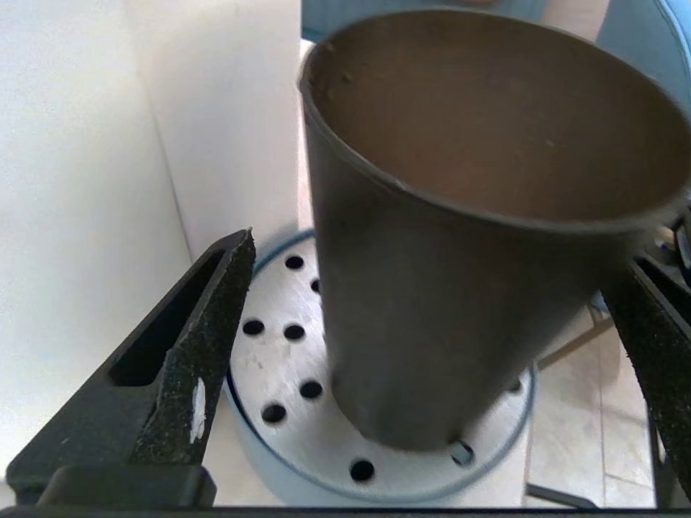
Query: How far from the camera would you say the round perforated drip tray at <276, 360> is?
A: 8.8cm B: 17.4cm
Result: B
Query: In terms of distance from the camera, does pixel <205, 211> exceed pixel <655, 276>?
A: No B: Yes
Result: B
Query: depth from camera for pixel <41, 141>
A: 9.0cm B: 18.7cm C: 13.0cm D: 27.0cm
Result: A
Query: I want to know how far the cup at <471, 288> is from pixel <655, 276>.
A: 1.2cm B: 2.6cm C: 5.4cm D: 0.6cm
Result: C
